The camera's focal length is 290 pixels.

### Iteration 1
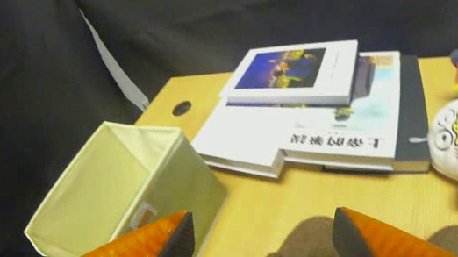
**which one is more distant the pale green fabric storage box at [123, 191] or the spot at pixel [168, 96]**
the spot at pixel [168, 96]

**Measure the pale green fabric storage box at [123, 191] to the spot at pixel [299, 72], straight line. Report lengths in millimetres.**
415 millimetres


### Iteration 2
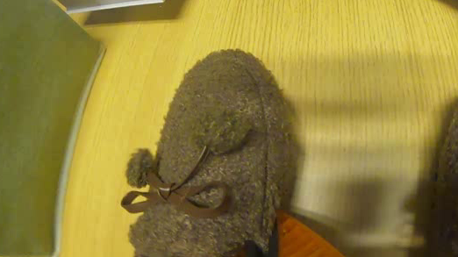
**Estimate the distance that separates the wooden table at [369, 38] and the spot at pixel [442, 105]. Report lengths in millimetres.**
84 millimetres

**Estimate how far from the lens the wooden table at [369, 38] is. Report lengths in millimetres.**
197 millimetres


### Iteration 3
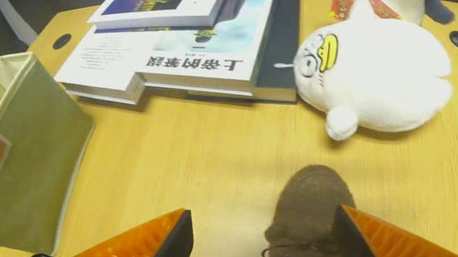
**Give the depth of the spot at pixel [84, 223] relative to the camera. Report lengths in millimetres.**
362 millimetres


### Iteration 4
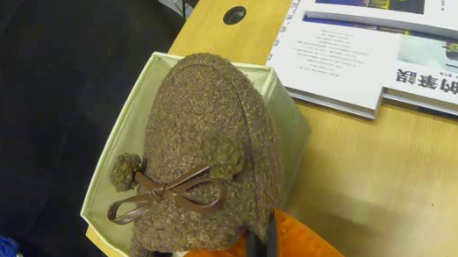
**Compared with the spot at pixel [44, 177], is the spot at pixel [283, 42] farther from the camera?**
no

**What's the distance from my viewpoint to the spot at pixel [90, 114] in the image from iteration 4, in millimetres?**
910 millimetres


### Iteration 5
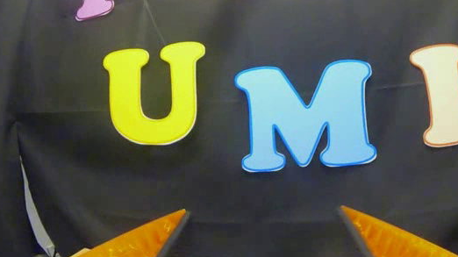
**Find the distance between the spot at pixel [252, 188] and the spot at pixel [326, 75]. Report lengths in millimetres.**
399 millimetres

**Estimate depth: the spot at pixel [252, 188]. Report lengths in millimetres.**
774 millimetres

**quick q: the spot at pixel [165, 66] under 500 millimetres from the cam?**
no

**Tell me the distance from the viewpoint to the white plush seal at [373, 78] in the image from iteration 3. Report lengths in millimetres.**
268 millimetres

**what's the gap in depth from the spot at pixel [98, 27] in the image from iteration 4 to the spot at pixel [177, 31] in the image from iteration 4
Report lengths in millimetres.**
212 millimetres

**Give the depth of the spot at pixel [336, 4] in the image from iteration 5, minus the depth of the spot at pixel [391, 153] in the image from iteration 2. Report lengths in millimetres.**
523 millimetres

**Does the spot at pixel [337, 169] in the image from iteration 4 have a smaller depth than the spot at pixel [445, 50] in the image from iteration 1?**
yes

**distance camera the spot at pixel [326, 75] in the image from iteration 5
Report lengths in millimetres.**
710 millimetres

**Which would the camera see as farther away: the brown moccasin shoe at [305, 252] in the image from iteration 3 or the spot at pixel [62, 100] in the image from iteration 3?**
the spot at pixel [62, 100] in the image from iteration 3

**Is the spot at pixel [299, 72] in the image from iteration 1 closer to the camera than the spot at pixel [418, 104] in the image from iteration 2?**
no

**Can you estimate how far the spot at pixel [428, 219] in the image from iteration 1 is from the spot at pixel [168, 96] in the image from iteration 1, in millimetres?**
757 millimetres

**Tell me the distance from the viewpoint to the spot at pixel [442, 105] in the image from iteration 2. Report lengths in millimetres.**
163 millimetres

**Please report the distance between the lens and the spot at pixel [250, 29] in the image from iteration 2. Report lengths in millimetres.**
238 millimetres

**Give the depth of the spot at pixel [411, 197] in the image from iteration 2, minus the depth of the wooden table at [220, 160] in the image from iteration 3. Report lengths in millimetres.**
-217 millimetres

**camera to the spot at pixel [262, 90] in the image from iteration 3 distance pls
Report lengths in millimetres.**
377 millimetres

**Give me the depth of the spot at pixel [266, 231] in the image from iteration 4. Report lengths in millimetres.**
120 millimetres

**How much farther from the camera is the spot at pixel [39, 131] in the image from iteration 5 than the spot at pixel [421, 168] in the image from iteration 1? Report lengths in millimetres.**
647 millimetres

